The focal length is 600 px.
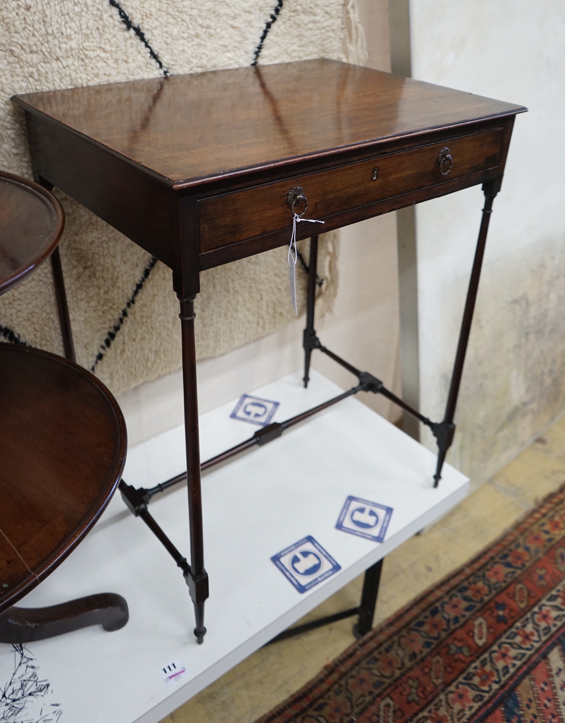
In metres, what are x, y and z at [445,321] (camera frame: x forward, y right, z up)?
(1.47, 0.40, 0.10)

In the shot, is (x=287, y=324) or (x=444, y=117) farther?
(x=287, y=324)

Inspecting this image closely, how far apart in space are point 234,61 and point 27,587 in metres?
0.95

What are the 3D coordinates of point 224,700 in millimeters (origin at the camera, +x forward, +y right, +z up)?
(1276, -124, -722)

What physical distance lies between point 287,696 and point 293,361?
2.58 feet

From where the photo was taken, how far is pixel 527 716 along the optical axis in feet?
4.07

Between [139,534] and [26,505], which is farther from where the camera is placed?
[139,534]

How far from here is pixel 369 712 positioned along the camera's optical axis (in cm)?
125

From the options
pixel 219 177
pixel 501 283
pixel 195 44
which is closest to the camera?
pixel 219 177

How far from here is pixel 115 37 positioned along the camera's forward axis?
0.96 meters

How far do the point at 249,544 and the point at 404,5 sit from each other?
3.53 ft

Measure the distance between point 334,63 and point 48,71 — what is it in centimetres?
55

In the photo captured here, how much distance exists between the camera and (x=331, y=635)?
1414 mm

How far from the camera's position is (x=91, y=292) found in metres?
1.11

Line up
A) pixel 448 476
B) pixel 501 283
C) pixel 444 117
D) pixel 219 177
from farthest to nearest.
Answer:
pixel 501 283 > pixel 448 476 > pixel 444 117 > pixel 219 177

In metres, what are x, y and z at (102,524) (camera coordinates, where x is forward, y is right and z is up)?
(1.17, -0.35, -0.32)

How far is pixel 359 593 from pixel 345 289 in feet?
2.55

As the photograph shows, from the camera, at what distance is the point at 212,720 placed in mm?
1233

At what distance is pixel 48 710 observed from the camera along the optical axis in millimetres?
869

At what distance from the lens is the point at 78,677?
916mm

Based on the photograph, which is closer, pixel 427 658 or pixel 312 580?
pixel 312 580

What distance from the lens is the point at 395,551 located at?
1627 millimetres

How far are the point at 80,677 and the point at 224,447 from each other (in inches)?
21.8
